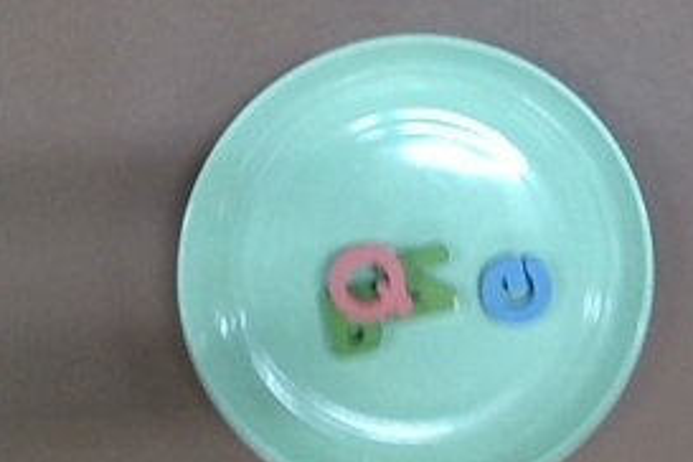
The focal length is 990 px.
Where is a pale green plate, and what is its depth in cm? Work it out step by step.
Location: (397, 140)
Endpoints: (178, 272), (651, 272)
Apparent span = 651 − 178 = 473 px
Real span ≈ 19.6 cm
Depth = focal length × real span / apparent span = 990 × 19.6 / 473 = 41.0 cm
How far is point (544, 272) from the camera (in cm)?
42.6
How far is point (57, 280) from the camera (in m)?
0.414
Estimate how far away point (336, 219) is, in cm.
42.0
